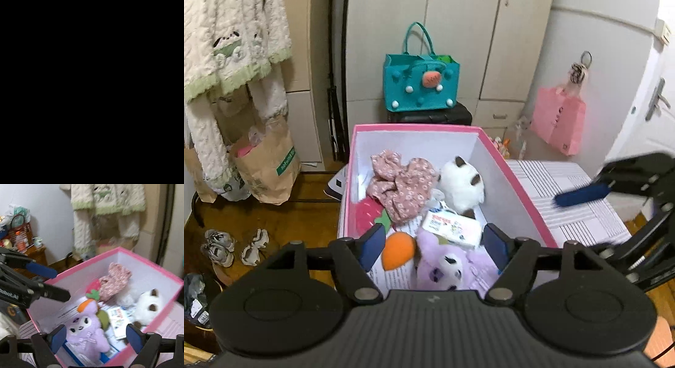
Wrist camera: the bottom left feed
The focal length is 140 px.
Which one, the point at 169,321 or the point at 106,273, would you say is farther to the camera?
the point at 106,273

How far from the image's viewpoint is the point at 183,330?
0.28m

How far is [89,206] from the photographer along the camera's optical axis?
757 mm

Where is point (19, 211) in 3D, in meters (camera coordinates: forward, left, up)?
(0.969, 0.583, 0.545)

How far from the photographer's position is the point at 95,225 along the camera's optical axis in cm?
141.4

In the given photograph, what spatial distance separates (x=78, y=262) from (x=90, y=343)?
1518 millimetres

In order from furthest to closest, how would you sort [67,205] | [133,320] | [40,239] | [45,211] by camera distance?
1. [67,205]
2. [45,211]
3. [40,239]
4. [133,320]

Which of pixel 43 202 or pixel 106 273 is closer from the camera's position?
pixel 106 273

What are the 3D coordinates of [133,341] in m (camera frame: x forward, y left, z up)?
(0.110, -0.037, -0.056)

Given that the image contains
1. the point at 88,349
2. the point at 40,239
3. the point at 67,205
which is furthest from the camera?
the point at 67,205

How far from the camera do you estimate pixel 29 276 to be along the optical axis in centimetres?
103.1

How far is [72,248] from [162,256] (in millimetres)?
990

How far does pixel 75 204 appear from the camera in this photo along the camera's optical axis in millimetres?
755

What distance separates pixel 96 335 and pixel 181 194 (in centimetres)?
93.0

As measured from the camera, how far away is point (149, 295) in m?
0.29

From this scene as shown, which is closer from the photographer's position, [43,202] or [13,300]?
[13,300]

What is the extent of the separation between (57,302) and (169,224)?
0.92 m

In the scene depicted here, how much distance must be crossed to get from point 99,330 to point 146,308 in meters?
0.11

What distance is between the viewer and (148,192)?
0.88 m

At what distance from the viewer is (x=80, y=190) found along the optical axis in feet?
2.32

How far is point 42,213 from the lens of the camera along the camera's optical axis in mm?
1203

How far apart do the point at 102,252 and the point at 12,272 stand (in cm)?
96.5

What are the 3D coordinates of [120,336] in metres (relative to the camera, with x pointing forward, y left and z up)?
(0.264, -0.058, -0.121)
